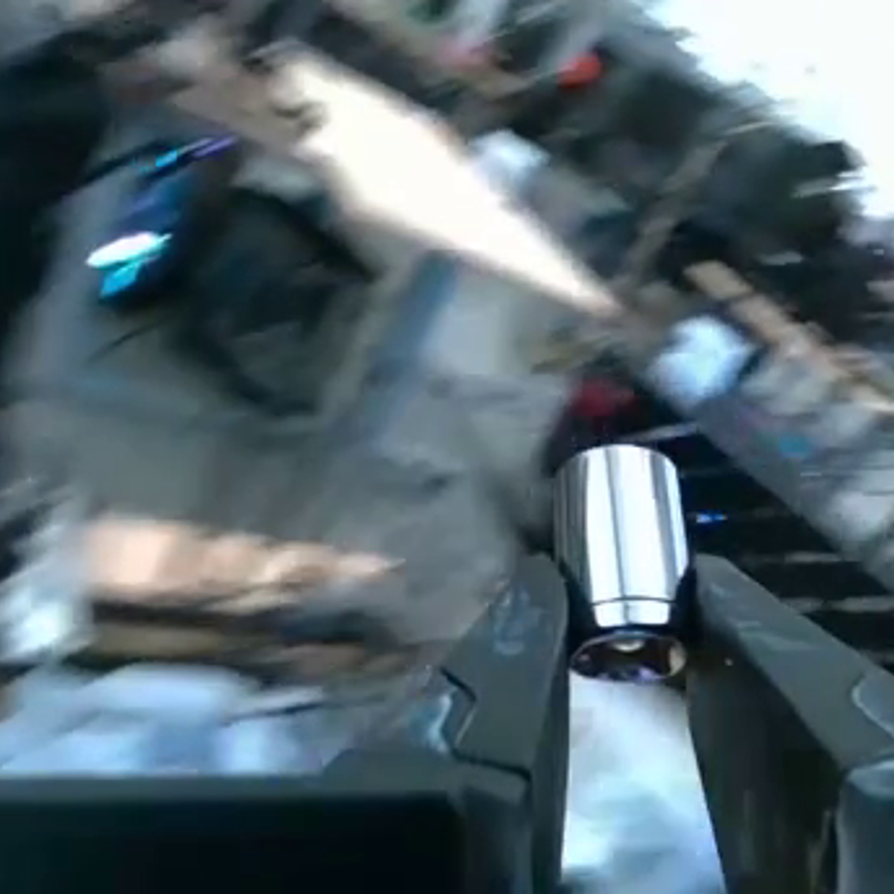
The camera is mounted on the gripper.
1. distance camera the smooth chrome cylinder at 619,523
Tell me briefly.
About 10.4 cm from the camera.
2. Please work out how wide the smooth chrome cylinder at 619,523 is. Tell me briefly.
Around 1.5 cm, I'd say.
